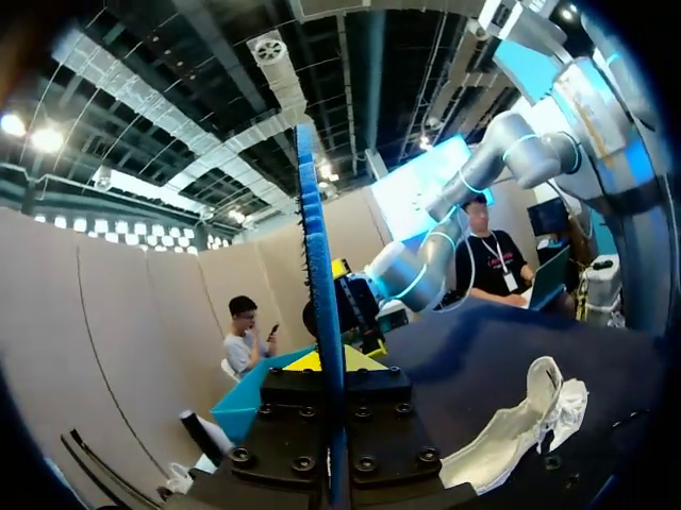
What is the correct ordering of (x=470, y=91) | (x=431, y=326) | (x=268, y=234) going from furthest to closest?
1. (x=470, y=91)
2. (x=268, y=234)
3. (x=431, y=326)

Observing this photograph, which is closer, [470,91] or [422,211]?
[422,211]

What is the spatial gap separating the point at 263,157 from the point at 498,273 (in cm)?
547.0

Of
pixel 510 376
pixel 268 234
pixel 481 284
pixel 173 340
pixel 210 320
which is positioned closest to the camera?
pixel 510 376

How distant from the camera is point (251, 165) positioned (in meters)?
4.668

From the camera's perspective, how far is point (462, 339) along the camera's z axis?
0.624 meters

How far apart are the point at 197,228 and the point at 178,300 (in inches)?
191.03

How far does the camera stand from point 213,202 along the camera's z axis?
5565 mm

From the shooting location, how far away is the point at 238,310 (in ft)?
5.229

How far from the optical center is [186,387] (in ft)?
4.453

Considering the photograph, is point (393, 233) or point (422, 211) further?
point (393, 233)

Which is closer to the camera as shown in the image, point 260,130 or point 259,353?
point 259,353

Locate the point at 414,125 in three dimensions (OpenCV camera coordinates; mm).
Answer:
(2043, -3619, 5042)

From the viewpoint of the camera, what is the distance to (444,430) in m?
0.292

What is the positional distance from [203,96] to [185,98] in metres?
0.336

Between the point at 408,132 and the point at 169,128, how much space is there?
18.592 ft

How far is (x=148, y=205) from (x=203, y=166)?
1920 mm

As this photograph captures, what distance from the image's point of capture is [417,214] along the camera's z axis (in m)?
1.930

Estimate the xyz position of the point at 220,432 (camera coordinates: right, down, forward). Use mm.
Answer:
(-875, 1287, 1125)

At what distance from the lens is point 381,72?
124.01 inches

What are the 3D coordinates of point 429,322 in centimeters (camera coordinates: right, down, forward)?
(40.3, 27.8, 91.6)

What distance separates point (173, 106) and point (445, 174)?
389.1 cm

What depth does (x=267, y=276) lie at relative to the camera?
280.5 centimetres
